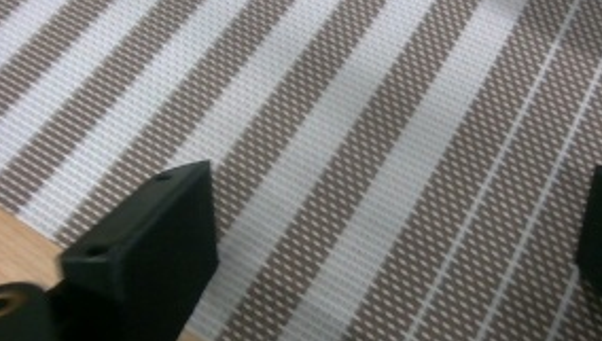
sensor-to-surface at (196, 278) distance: 84 mm.
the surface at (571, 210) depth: 99 mm.
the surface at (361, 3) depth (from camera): 127 mm.
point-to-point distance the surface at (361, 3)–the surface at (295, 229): 66 mm.
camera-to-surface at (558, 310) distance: 92 mm.
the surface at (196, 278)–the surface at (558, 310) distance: 74 mm.
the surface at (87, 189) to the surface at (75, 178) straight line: 5 mm.
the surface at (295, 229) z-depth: 105 mm.
